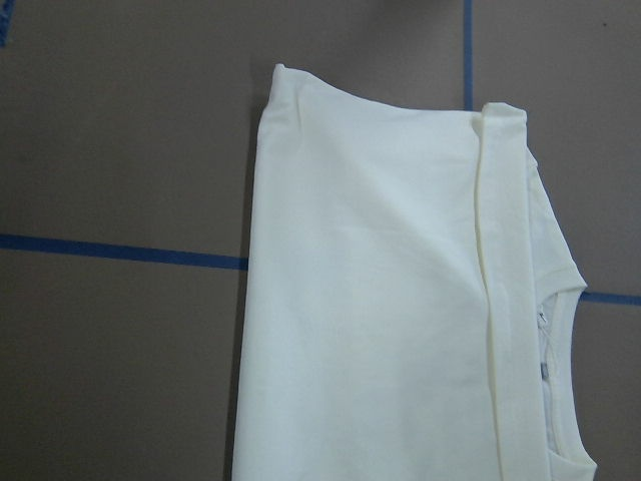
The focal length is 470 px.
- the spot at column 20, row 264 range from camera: 31.5 cm
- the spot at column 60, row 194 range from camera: 33.1 cm
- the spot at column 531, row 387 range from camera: 40.4 cm
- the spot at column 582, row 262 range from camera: 46.2 cm
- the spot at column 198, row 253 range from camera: 35.2 cm
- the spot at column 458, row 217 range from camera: 42.2 cm
